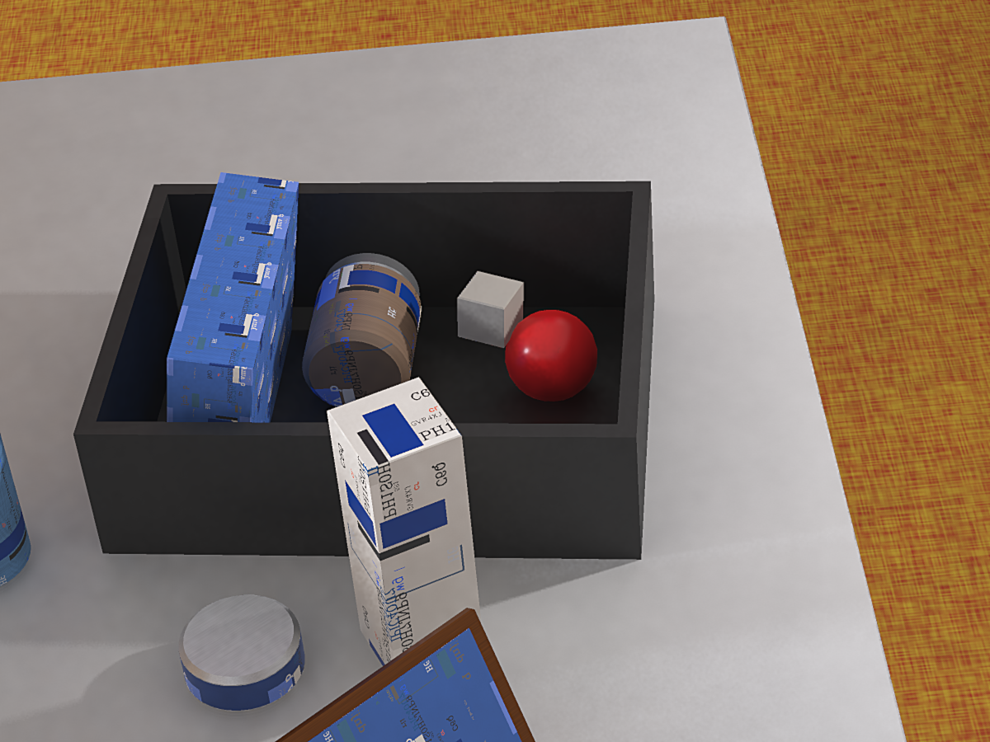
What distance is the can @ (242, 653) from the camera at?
around 163 cm

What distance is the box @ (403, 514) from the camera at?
around 154 cm

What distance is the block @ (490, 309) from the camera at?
around 180 cm

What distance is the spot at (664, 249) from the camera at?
around 199 cm

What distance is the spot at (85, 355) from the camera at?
around 194 cm

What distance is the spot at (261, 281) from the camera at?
around 174 cm

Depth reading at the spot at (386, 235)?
around 191 cm

